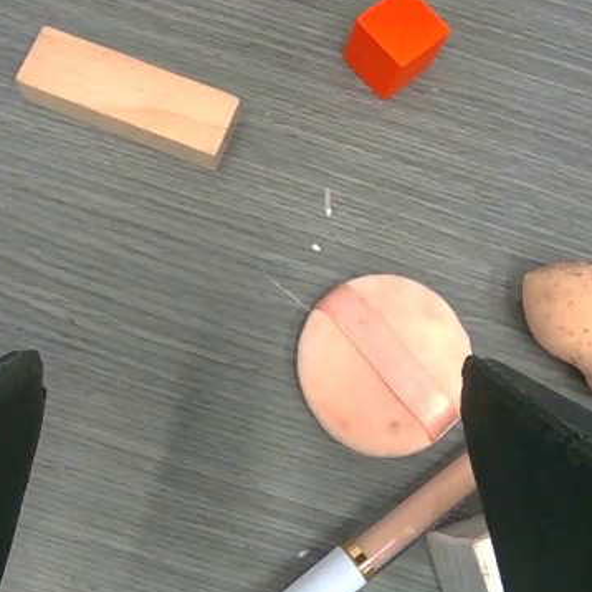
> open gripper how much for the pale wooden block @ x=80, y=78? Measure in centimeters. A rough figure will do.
3
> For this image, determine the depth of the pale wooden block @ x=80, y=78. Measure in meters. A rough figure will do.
0.25
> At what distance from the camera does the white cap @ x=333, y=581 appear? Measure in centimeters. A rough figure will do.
21
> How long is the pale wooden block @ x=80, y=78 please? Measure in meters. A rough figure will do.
0.08
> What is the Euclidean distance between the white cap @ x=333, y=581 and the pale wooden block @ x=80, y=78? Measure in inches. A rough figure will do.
7
